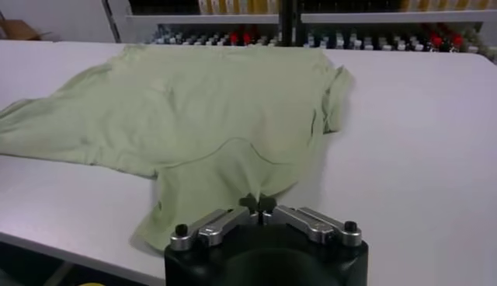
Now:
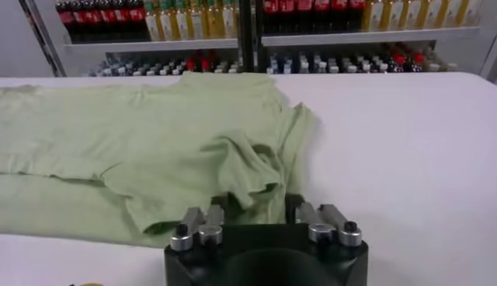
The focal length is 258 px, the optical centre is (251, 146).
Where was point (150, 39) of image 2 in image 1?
[199, 12]
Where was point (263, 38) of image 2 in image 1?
[303, 15]
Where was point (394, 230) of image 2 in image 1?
[372, 151]
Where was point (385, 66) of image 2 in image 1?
[421, 47]
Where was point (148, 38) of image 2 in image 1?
[198, 12]
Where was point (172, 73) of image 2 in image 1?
[216, 45]
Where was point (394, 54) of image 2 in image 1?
[432, 36]
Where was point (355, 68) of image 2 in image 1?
[390, 48]
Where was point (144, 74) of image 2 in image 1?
[193, 44]
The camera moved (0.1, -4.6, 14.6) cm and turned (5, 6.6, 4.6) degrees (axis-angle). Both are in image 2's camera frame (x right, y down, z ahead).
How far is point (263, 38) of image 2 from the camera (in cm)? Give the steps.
Match in image 1: (303, 15)
Lens distortion: small
With the camera's turn undone = (303, 15) rotated by (-5, -6.6, -4.6) degrees = (262, 41)
Shift in y = 41 - 38 = 3 px, too small to triangulate
Depth by eye: about 112.5 cm
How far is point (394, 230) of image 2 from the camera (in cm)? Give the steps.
Match in image 1: (372, 151)
Lens distortion: small
With the camera's turn undone = (372, 151) rotated by (-5, -6.6, -4.6) degrees = (339, 165)
Shift in y = 165 - 230 = -65 px
Pixels from centre = 165 - 146 = 19 px
Depth = (focal length * move down - pixels from centre * move ahead) / shift = (258 * (-4.6) - 19 * 14.6) / (-65) = (-1186.8 - 277.4) / (-65) = -1464.2 / (-65) = 22.5 cm
